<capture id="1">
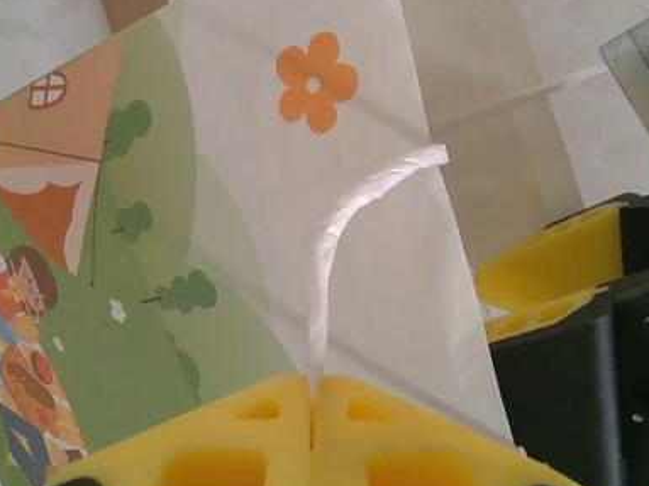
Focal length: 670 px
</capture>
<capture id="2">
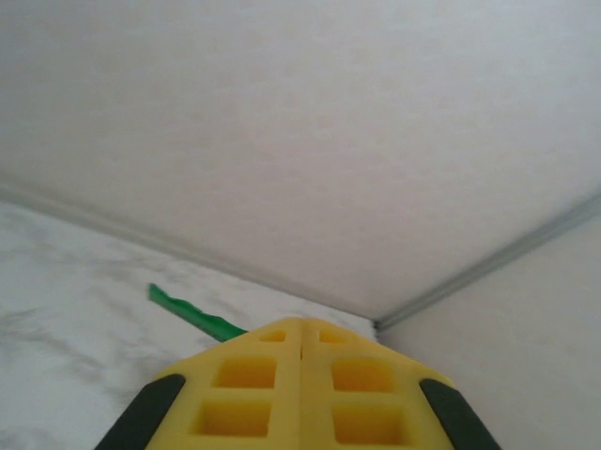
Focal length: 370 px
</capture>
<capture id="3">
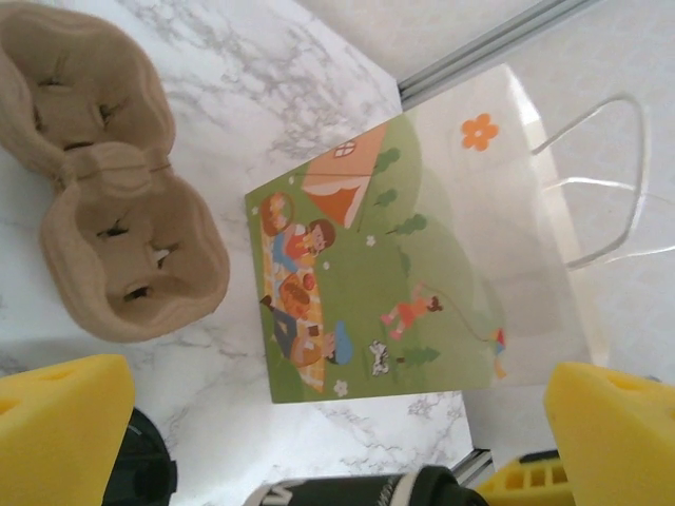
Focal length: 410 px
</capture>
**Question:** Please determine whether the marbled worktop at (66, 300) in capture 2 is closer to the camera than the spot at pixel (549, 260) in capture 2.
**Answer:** yep

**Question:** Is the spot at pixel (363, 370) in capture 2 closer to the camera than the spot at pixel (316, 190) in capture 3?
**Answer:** yep

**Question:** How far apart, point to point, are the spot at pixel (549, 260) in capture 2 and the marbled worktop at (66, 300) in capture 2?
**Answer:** 0.985 meters

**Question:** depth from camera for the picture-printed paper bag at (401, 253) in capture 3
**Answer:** 0.315 meters

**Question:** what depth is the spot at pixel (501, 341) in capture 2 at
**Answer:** 0.864 meters

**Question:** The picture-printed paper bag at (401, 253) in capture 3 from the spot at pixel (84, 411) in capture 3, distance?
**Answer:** 0.257 meters

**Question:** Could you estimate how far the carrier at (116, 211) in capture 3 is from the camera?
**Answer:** 0.268 meters

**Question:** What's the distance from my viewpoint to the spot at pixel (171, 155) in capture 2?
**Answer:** 0.591 meters

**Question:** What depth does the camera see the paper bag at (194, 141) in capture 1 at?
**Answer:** 0.202 meters

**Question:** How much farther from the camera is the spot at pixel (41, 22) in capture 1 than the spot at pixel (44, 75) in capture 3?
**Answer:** 0.117 meters

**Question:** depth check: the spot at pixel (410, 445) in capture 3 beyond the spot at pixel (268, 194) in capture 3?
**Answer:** yep

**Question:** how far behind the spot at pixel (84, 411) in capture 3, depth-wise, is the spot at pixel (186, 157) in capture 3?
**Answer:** 0.302 meters

